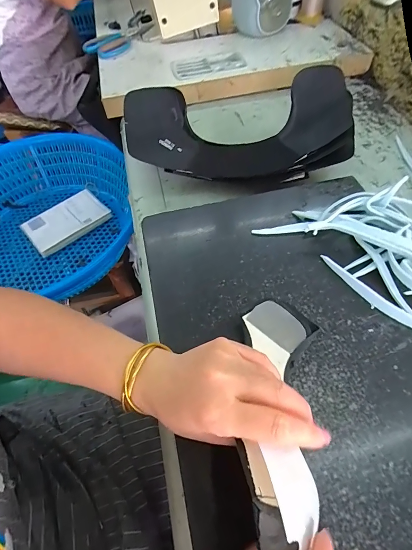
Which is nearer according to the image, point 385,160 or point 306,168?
point 306,168

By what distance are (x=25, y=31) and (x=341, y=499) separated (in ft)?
4.301

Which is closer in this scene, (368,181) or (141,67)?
(368,181)

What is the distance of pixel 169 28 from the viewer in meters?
0.684

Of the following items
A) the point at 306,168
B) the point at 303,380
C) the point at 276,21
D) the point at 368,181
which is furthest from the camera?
the point at 276,21

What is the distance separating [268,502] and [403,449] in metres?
0.135

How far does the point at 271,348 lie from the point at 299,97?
366mm

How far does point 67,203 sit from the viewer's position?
84.8cm

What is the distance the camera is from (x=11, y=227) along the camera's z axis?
83.0 cm

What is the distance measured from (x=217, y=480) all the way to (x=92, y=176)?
87.6cm

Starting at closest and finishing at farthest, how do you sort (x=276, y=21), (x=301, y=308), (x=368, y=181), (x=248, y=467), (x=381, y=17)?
(x=248, y=467) < (x=301, y=308) < (x=368, y=181) < (x=381, y=17) < (x=276, y=21)

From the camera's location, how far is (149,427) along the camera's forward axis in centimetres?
34.5

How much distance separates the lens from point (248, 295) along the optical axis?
1.062 ft

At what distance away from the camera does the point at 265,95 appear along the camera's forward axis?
2.043 ft

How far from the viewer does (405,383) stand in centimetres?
26.8

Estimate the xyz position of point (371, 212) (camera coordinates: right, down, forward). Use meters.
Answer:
(0.197, -0.074, 0.358)

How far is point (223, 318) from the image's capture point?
0.310 meters

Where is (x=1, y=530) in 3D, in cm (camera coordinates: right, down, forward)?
(-13.1, 16.3, 19.4)

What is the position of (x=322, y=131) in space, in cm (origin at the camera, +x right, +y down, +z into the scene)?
(16.2, -19.9, 42.0)

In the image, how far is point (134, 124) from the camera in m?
0.404

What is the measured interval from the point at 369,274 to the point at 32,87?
1.132 metres

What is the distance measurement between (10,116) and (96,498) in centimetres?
119.9
